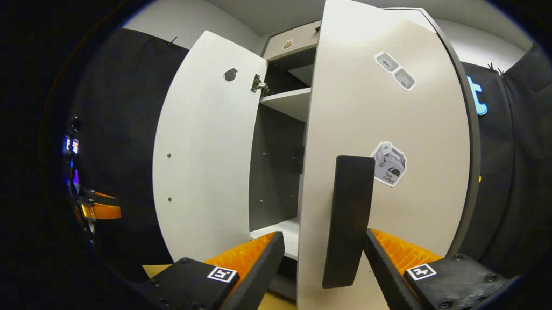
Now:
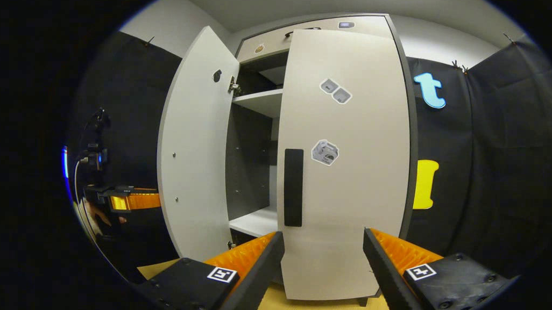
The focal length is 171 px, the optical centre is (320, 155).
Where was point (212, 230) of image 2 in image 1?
[226, 239]
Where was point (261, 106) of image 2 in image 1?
[292, 107]
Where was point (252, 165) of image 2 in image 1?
[280, 173]
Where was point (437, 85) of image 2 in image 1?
[478, 89]
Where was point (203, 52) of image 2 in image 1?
[224, 47]
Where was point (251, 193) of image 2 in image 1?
[277, 203]
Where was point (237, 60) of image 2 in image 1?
[262, 57]
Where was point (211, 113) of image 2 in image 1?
[233, 112]
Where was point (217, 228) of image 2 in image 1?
[233, 238]
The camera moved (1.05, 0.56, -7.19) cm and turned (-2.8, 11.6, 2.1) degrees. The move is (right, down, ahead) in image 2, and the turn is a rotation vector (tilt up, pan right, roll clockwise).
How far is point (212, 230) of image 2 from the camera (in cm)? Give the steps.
Same point in image 1: (226, 239)
Lens distortion: too large to triangulate
Estimated depth ≈ 38.3 cm
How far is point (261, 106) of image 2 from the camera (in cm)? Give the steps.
Same point in image 1: (292, 107)
Lens distortion: too large to triangulate
Estimated depth ≈ 52.3 cm
